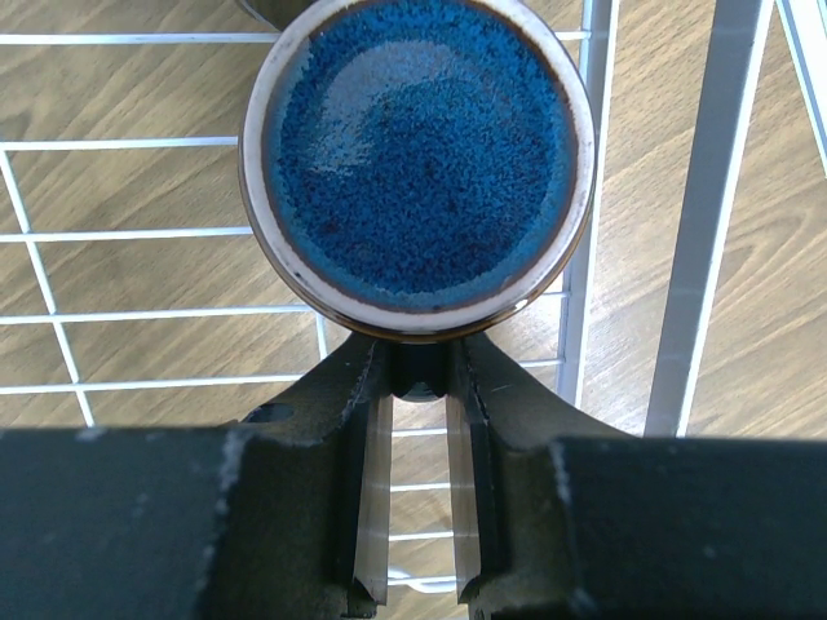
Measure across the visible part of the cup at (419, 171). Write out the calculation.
True span ≈ 6.3 cm
Edges: (240, 171), (593, 171)
Apparent span = 593 - 240 = 353 px
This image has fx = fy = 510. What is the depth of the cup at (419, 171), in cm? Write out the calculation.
Depth = focal length · true span / apparent span = 510 · 6.3 / 353 = 9.1 cm
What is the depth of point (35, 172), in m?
0.174
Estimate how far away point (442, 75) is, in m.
0.088
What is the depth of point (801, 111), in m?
0.184
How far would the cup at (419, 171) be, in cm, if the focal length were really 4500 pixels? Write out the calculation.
Depth = focal length · true span / apparent span = 4500 · 6.3 / 353 = 80.3 cm
